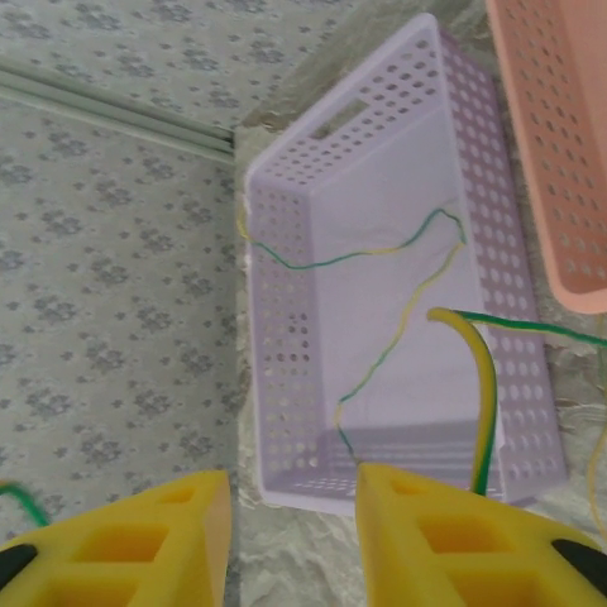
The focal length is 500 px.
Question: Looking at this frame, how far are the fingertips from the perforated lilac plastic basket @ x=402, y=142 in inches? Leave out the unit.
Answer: 16.6

